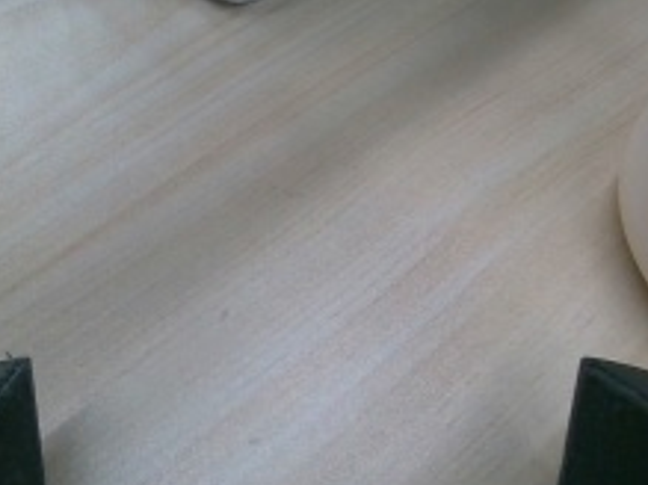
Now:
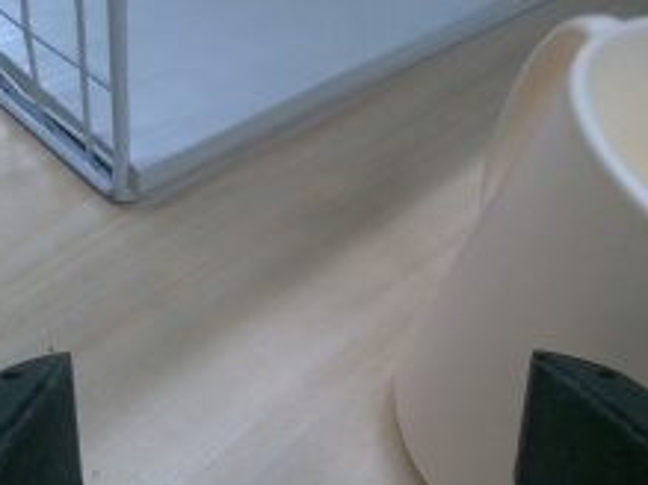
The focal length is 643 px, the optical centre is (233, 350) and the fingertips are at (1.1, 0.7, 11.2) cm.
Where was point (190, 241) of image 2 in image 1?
[322, 43]
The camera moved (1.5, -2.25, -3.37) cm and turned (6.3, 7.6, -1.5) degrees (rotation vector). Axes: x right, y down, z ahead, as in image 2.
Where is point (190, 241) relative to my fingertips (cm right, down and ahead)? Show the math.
Same point in image 1: (322, 43)
Lens distortion: small
Without the rotation = (322, 43) rotated by (-6.3, -7.6, 1.5) degrees = (241, 130)
Disparity in y = 130 − 241 = -111 px
Pixels from centre = 130 − 350 = -220 px
Depth = (focal length × move down − pixels from centre × move ahead) / disparity = (643 × (-2.25) − (-220) × (-3.37)) / (-111) = (-1446.75 − 741.4) / (-111) = -2188.15 / (-111) = 19.7 cm
Right of the camera = (x − centre x) × depth / focal length = (190 − 233) × 19.7 / 643 = -1.3 cm
Down from the camera = (y − centre y) × depth / focal length = (241 − 350) × 19.7 / 643 = -3.3 cm
From the fingertips = (right, down, depth) − fingertips = (-1.3, -3.3, 19.7) − (1.1, 0.7, 11.2) = (-2.4, -4.0, 8.5) cm
Between the fingers? no
